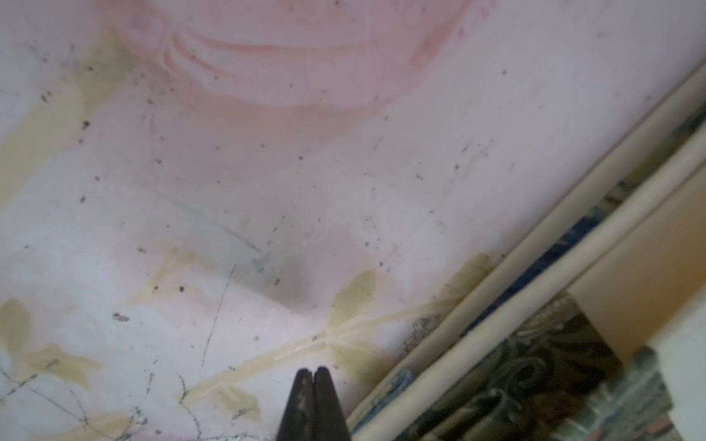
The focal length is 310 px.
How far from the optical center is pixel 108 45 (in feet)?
0.24

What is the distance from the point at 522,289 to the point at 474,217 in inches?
1.07

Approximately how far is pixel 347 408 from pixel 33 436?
0.390 ft

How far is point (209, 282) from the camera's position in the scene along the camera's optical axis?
0.10 m

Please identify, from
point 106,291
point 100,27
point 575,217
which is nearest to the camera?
point 100,27

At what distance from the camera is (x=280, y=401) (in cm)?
12.3

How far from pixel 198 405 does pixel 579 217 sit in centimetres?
15.4

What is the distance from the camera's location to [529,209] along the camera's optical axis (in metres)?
0.12

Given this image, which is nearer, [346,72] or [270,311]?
[346,72]

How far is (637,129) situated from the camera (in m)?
0.12

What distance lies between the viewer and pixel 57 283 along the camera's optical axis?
88 mm

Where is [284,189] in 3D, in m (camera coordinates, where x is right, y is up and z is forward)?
(-0.022, 0.009, 0.096)

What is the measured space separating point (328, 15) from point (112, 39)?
57mm

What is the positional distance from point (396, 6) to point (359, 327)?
0.10 m

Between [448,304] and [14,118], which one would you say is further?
[448,304]

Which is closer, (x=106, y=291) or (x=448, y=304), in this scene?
(x=106, y=291)

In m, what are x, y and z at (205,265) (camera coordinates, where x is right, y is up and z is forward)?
(-0.049, -0.014, 0.098)

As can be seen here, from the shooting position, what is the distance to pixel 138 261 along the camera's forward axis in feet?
0.30

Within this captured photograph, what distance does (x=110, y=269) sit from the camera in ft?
0.30

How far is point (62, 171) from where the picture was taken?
3.09 inches

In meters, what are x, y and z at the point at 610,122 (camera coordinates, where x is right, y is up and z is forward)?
(0.083, 0.031, 0.114)

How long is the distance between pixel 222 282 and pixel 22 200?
2.41 inches

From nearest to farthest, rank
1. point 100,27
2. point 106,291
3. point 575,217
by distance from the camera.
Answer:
1. point 100,27
2. point 106,291
3. point 575,217
